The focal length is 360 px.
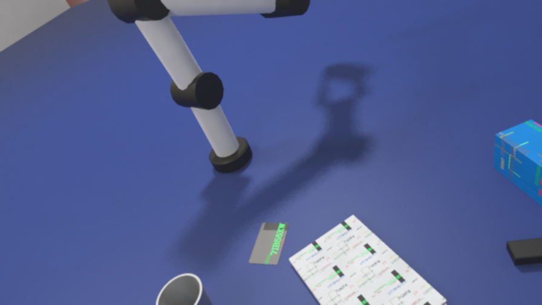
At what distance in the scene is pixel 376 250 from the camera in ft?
1.757

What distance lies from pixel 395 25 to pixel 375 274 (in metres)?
0.882

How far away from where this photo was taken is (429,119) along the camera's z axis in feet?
2.424

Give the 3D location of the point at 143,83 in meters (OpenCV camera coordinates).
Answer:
(-0.533, -0.290, 1.500)

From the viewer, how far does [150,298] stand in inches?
24.54

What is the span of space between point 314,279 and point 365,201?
17.5 centimetres

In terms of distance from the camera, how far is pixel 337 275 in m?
0.526

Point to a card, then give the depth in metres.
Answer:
(269, 243), 0.628 metres

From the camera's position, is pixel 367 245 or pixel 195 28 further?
pixel 195 28

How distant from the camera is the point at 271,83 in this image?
3.631 feet

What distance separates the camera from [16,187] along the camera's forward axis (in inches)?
44.78

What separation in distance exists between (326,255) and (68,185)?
829 mm

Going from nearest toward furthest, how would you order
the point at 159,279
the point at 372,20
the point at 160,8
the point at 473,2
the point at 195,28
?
the point at 160,8, the point at 159,279, the point at 473,2, the point at 372,20, the point at 195,28

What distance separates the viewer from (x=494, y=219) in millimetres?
525

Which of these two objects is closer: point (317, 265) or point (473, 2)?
point (317, 265)

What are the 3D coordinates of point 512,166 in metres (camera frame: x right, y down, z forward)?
(0.368, 0.022, 0.545)

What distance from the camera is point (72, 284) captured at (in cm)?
71.5

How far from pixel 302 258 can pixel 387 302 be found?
14.5 centimetres
